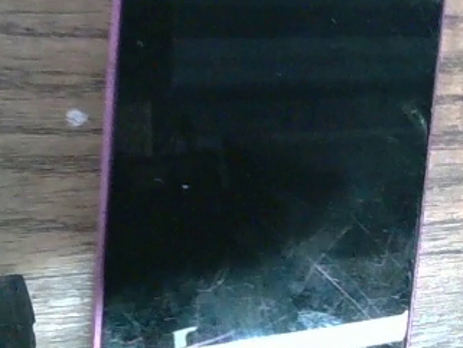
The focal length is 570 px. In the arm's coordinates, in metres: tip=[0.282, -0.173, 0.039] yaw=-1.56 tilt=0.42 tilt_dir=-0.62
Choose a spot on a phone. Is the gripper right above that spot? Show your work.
Phone: pixel (267, 126)
Where the gripper would land: (232, 257)
Gap right in the image ≈ 0.008 m
Gap up in the image ≈ 0.027 m
Image right, in the arm's axes = (cos(yaw), sin(yaw)) = (cos(-1.56), sin(-1.56)) = (0.011, -1.000)
Image up, in the arm's axes = (-sin(yaw), cos(yaw)) = (1.000, 0.011)
Move = gap right × image right + gap up × image up = 0.008 × (0.011, -1.000) + 0.027 × (1.000, 0.011) = (0.027, -0.008) m
Target = tip + move = (0.282, -0.173) + (0.027, -0.008) = (0.309, -0.181) m
Length of the move = √(0.027² + (-0.008)²) = 0.028 m
Lined up (within 0.02 m)? 0.028 ≥ 0.02, so no
